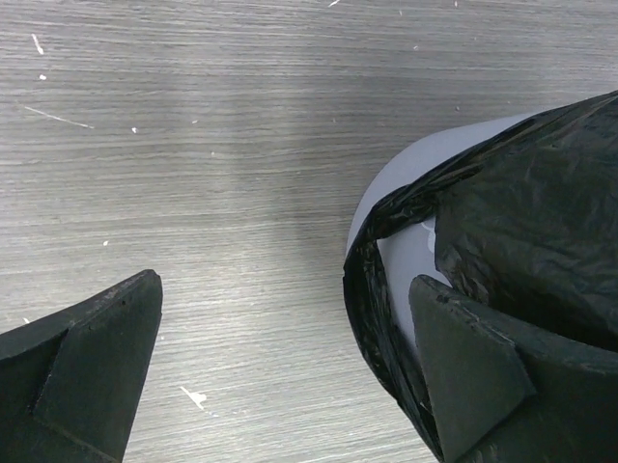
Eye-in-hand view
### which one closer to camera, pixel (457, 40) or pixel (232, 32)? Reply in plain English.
Should be pixel (232, 32).

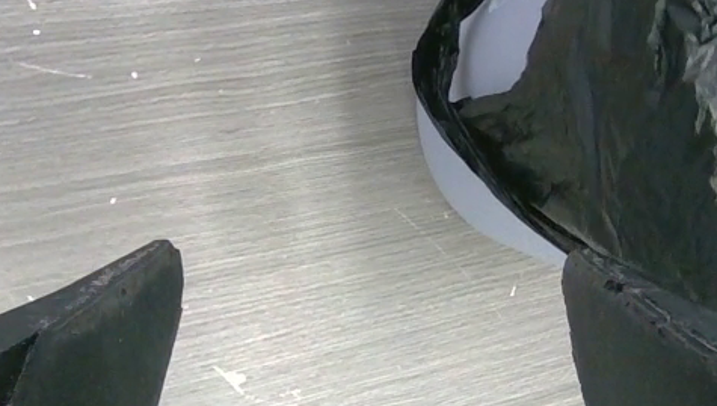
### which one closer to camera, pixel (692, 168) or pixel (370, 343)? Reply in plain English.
Should be pixel (692, 168).

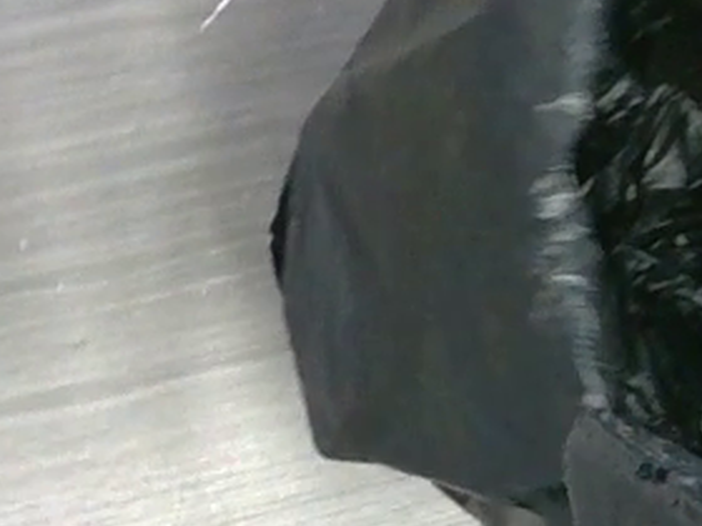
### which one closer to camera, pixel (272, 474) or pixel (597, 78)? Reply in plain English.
Should be pixel (597, 78).

